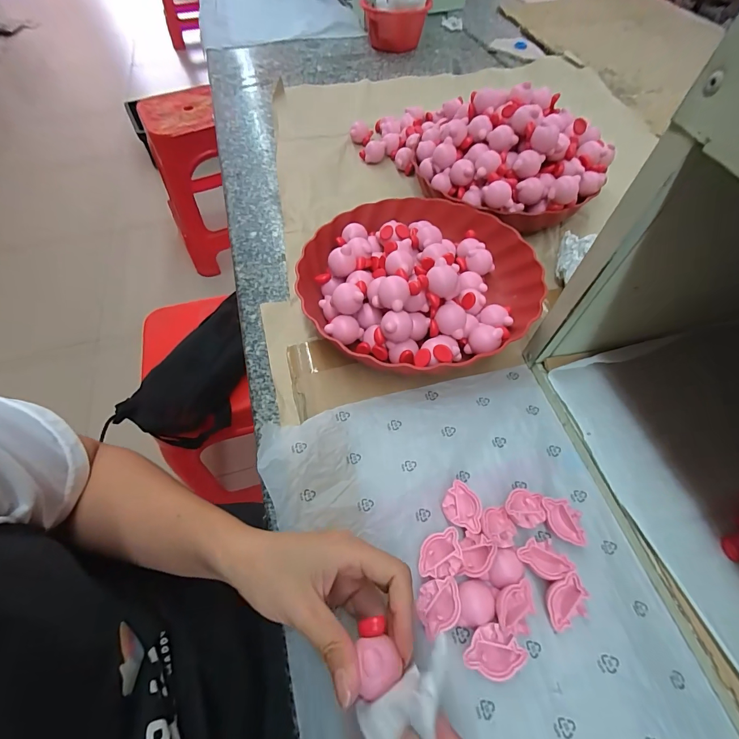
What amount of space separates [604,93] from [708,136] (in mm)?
786

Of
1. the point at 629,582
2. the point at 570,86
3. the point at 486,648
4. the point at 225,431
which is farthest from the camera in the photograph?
the point at 570,86

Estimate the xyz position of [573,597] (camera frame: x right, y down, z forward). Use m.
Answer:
(0.137, 0.154, 0.245)

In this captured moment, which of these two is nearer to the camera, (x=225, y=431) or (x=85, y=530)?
(x=85, y=530)

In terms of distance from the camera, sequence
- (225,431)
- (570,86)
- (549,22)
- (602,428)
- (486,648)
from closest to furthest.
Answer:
(486,648) < (602,428) < (225,431) < (570,86) < (549,22)

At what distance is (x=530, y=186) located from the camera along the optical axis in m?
0.43

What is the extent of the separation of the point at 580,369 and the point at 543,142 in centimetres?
27.4

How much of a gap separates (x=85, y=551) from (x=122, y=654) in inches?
3.62

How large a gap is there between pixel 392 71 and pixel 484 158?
21.68 inches

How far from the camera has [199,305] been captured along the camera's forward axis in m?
0.73

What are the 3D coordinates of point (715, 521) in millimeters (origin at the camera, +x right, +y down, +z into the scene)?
(256, 112, 269)

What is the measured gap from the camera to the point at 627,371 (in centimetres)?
33.0

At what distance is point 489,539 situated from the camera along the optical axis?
253 millimetres

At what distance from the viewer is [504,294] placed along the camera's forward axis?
40.4 centimetres

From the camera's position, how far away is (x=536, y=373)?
35.0 cm

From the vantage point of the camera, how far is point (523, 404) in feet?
1.09

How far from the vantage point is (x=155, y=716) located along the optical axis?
0.750ft

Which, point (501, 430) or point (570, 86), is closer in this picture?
point (501, 430)

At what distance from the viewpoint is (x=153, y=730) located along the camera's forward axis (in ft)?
0.73

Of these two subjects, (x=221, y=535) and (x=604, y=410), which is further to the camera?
(x=604, y=410)

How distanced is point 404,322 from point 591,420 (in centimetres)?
18.1

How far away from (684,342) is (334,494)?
0.35 meters

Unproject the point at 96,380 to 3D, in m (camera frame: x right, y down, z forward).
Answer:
(-1.026, 0.042, 1.368)
